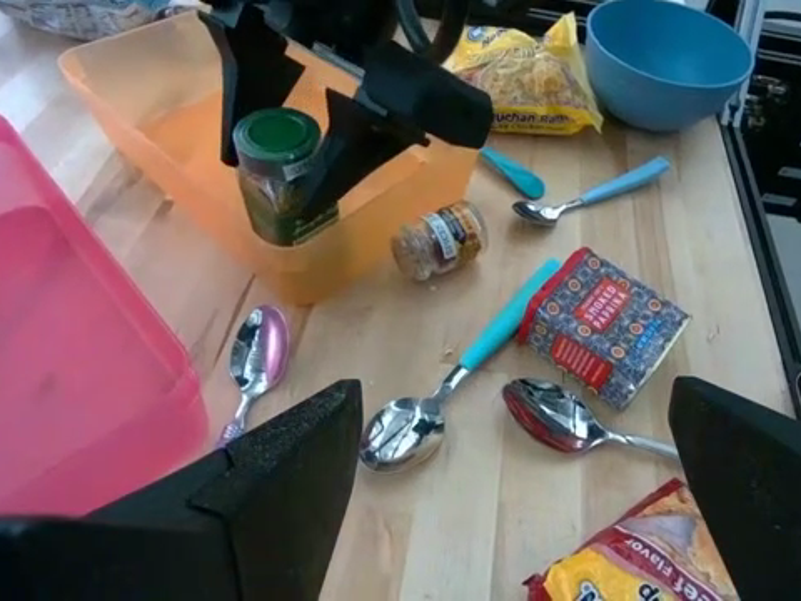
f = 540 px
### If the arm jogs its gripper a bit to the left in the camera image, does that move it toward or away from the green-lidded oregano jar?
toward

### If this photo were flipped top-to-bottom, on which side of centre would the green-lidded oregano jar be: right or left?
left

